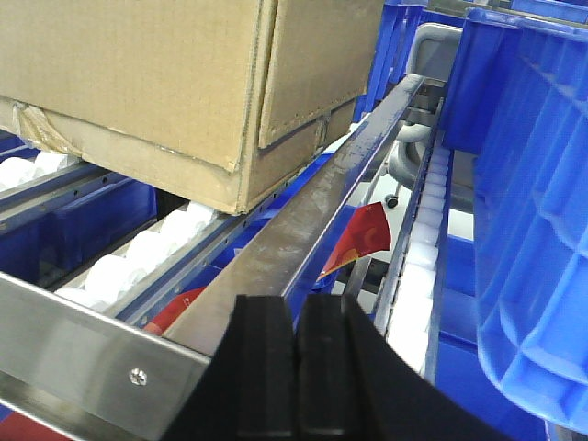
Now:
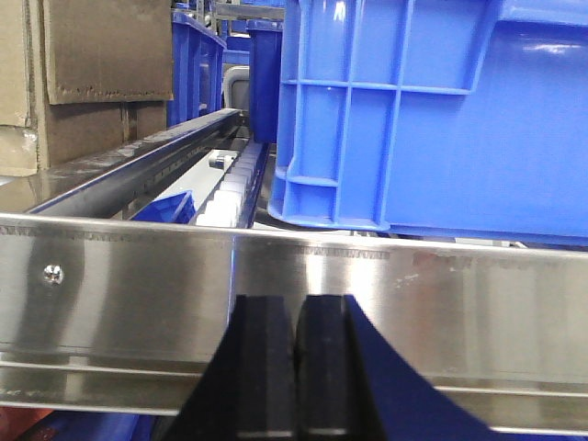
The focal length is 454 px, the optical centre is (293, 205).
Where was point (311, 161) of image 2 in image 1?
[558, 337]
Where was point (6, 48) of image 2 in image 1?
[229, 93]
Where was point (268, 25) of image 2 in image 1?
[498, 20]
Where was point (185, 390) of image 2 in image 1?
out of view
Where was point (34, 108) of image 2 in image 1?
[244, 153]
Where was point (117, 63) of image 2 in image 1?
[324, 79]
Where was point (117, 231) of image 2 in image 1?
hidden
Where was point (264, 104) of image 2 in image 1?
[464, 108]
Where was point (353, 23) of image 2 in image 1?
out of view
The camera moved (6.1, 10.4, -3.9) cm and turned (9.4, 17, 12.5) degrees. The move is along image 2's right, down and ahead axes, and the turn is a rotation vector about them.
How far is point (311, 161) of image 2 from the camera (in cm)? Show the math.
Same point in image 1: (558, 337)
Lens distortion: small
Without the rotation = (558, 337) rotated by (-9.4, -17, -12.5) degrees = (436, 356)
Parallax in y = 356 - 161 = 195 px
Pixels from centre = 356 - 205 = 151 px
Depth = (focal length × move down - pixels from centre × move ahead) / parallax = (454 × 10.4 - 151 × (-3.9)) / 195 = (4721.6 - (-588.9)) / 195 = 5310.5 / 195 = 27.2 cm
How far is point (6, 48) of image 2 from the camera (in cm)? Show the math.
Same point in image 1: (229, 93)
Lens distortion: small
Without the rotation = (229, 93) rotated by (-9.4, -17, -12.5) degrees = (68, 195)
Parallax in y = 195 - 48 = 147 px
Pixels from centre = 195 - 205 = -10 px
Depth = (focal length × move down - pixels from centre × move ahead) / parallax = (454 × 10.4 - (-10) × (-3.9)) / 147 = (4721.6 - 39) / 147 = 4682.6 / 147 = 31.9 cm
